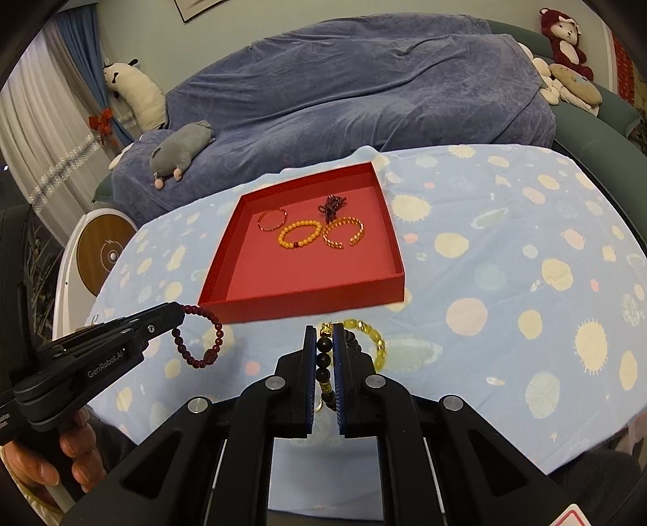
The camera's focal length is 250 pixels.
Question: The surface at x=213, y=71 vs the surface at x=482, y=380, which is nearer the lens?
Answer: The surface at x=482, y=380 is nearer.

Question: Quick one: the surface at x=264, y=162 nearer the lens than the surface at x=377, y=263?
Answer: nope

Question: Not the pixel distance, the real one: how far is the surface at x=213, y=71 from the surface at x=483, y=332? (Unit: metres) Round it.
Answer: Just about 1.77 metres.

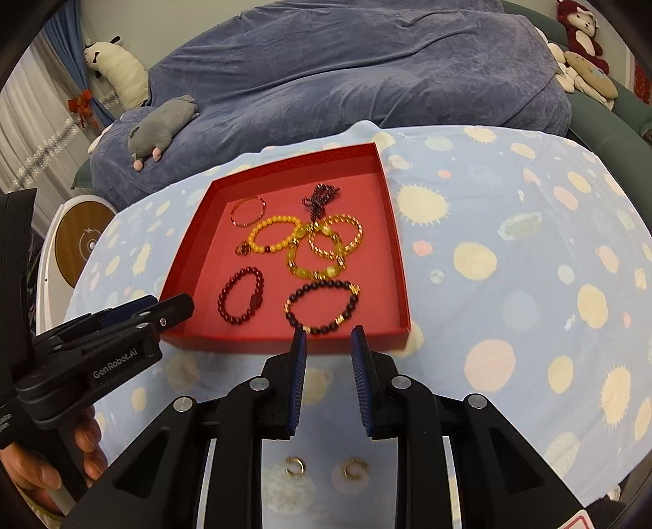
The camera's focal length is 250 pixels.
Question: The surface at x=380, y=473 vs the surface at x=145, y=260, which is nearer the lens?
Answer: The surface at x=380, y=473 is nearer.

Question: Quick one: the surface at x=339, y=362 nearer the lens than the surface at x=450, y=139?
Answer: yep

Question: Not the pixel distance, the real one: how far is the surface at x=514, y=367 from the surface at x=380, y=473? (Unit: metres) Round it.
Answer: Just about 0.14 metres.

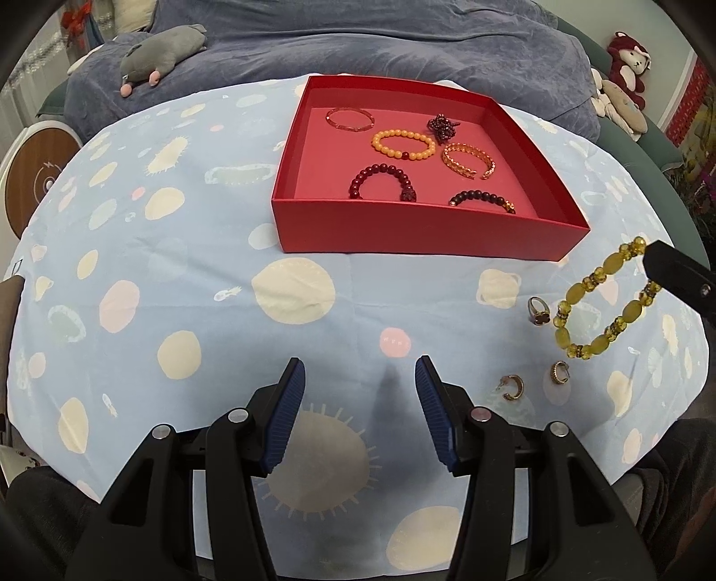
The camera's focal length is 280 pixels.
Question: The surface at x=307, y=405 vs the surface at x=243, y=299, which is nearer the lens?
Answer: The surface at x=307, y=405 is nearer.

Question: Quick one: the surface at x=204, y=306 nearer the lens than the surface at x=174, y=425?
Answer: nope

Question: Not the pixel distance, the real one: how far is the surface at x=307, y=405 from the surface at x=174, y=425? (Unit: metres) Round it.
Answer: Just about 0.09 metres.

